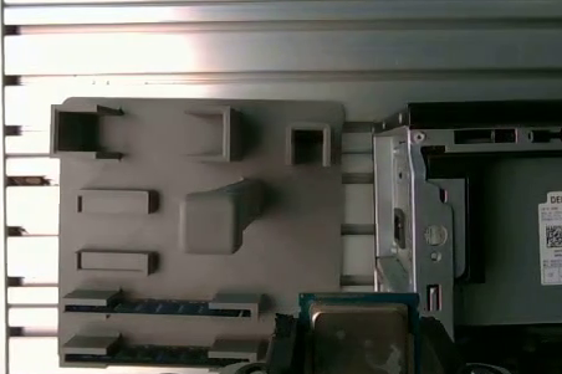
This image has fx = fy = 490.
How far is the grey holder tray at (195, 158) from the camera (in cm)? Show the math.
Real span ≈ 21.6 cm
Opposite edges: (60, 231), (340, 234)
Apparent span = sqrt((340 - 60)^2 + (234 - 231)^2) = 280 px
Distance from the camera = focal length * real span / apparent span = 490 * 21.6 / 280 = 37.8 cm
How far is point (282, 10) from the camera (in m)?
0.382
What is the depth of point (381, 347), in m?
0.148
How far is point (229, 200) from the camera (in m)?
0.239
